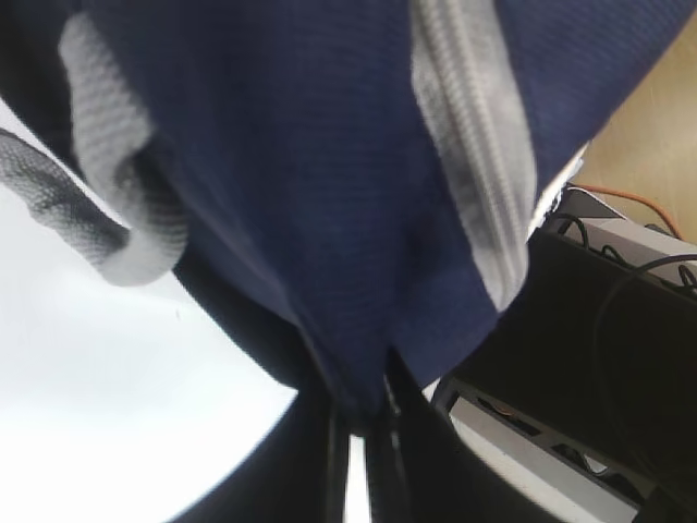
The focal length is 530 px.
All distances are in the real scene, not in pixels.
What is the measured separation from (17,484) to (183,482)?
0.090 meters

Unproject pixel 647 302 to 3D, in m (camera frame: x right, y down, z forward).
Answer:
(0.346, 0.068, 0.626)

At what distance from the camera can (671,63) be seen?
1058mm

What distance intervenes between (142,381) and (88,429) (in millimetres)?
39

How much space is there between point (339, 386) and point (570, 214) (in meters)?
0.874

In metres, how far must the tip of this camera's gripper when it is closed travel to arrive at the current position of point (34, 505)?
0.277

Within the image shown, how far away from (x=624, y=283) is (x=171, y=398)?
552 mm

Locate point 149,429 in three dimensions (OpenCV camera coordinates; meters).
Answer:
(-0.112, 0.105, 0.303)

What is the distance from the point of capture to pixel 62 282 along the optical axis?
0.294 metres

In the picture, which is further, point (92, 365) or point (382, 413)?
point (92, 365)

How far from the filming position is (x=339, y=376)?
0.099 meters

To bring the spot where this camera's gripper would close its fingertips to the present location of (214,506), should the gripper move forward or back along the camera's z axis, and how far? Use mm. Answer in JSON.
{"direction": "back", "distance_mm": 57}

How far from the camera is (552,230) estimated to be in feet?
2.876

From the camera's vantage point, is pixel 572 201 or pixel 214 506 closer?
pixel 214 506

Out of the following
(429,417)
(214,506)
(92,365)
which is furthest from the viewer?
(92,365)

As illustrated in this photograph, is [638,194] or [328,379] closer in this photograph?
[328,379]

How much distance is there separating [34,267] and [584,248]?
69.6 cm

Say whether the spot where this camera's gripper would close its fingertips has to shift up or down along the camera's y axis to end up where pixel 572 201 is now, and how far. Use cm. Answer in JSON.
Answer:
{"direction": "up", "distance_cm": 10.3}

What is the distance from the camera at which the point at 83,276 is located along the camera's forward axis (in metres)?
0.295

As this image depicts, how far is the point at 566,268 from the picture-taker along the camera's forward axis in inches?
28.27

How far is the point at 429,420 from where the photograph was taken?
8.6 centimetres

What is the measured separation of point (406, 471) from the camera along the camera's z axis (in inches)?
2.85

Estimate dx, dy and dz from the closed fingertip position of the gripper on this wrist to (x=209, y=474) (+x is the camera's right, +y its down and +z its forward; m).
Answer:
(-0.082, 0.100, 0.188)

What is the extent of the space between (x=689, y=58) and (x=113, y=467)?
120.9 cm

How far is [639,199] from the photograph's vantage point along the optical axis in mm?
1004

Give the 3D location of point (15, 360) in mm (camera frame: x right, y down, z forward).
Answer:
(-182, 64, 295)

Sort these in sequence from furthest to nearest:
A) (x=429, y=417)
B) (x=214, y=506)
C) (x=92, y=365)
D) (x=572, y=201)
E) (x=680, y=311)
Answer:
(x=572, y=201) → (x=680, y=311) → (x=92, y=365) → (x=429, y=417) → (x=214, y=506)
